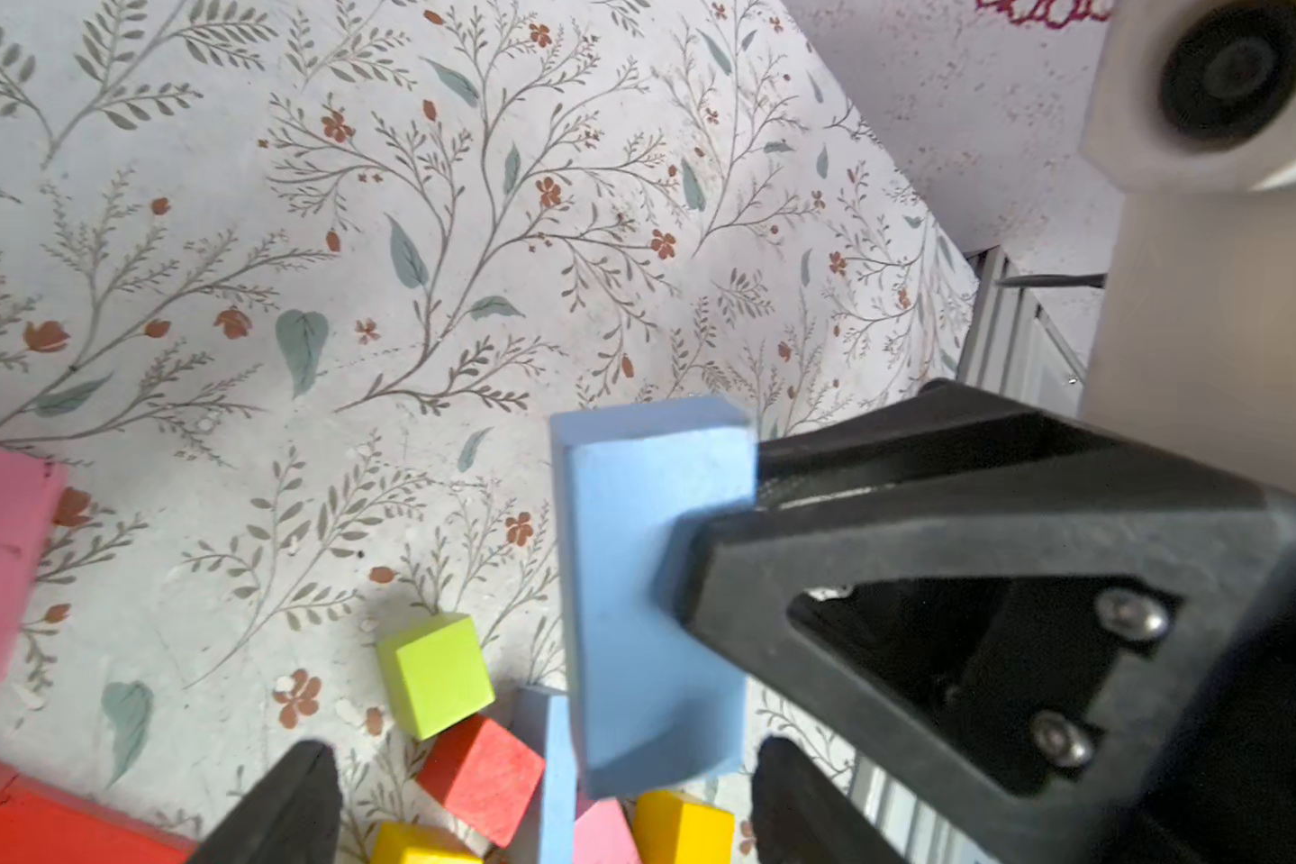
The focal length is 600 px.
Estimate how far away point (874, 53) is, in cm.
52.2
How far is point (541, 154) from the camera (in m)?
0.30
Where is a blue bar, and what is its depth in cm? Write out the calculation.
Pixel: (635, 566)
Opposite edges: (652, 403), (675, 785)
Size in the image = sqrt((675 - 652)^2 + (785 - 403)^2) = 383 px
True size ≈ 6.2 cm
Distance = focal length * true size / size in the image = 600 * 6.2 / 383 = 9.7 cm
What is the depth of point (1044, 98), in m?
0.51
